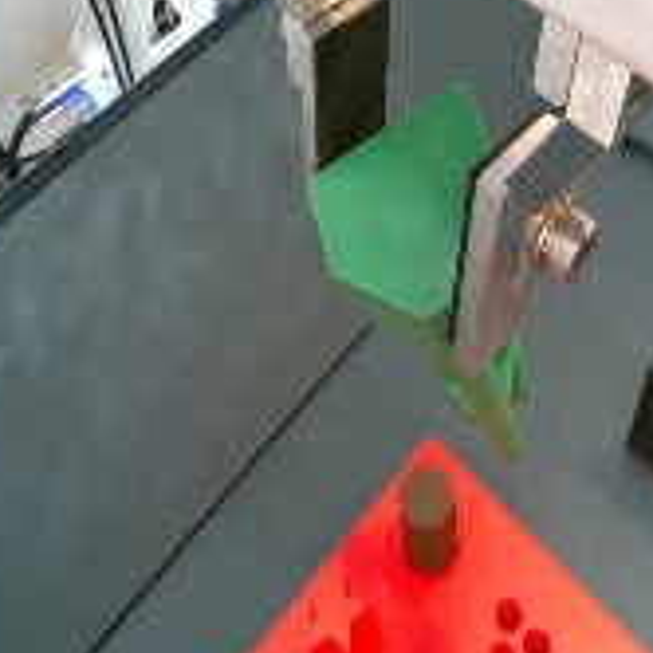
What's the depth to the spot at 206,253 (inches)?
Roughly 18.8 in from the viewpoint.
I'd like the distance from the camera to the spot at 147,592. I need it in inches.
17.9 in.
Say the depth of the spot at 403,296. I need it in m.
Roughly 0.132 m.
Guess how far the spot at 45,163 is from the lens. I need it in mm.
It's roughly 457 mm from the lens.
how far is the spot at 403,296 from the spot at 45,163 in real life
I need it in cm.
39.8 cm or so.
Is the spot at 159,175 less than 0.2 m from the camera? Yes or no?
No
